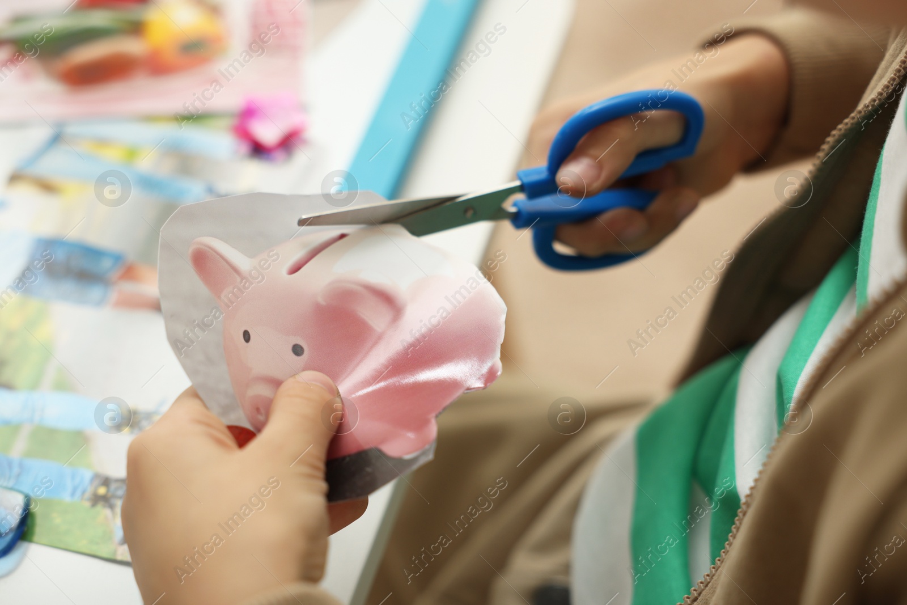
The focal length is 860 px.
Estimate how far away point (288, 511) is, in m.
0.214
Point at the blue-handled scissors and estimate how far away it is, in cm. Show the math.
Position in the image: (543, 185)
Edges: (299, 223), (701, 133)
Size in the image = sqrt((701 - 299)**2 + (223 - 133)**2) = 412 px
Physical size ~ 13.5 cm
Distance from the camera = focal length * physical size / size in the image = 860 * 13.5 / 412 = 28.2 cm
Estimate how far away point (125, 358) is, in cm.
30.8
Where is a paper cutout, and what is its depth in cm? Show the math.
Position in the image: (337, 330)
Edges: (162, 259), (483, 387)
Size in the image = sqrt((483 - 162)**2 + (387 - 259)**2) = 346 px
Physical size ~ 9.3 cm
Distance from the camera = focal length * physical size / size in the image = 860 * 9.3 / 346 = 23.1 cm
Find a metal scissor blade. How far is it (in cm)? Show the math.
Position in the image: (423, 211)
Edges: (297, 222), (521, 190)
Size in the image = sqrt((521 - 297)**2 + (222 - 190)**2) = 226 px
Physical size ~ 7.0 cm
Distance from the camera = focal length * physical size / size in the image = 860 * 7.0 / 226 = 26.6 cm
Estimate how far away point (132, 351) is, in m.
0.310
